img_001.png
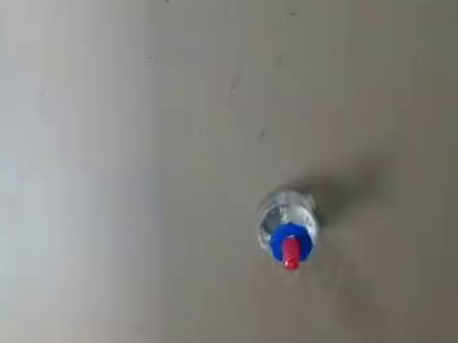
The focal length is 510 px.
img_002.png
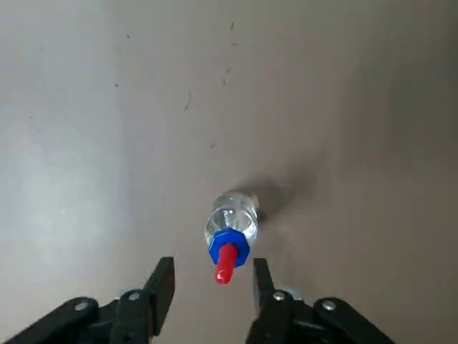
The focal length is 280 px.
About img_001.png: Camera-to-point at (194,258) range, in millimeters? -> Its depth is about 543 mm.
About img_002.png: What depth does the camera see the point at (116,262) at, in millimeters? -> It's about 365 mm away.
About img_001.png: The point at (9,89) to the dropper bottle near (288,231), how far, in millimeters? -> I'd say 313 mm.
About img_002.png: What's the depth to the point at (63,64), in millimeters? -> About 319 mm.
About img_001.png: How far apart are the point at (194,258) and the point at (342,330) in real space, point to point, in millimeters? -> The distance is about 183 mm.
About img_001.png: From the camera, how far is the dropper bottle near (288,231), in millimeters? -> I'd say 427 mm.
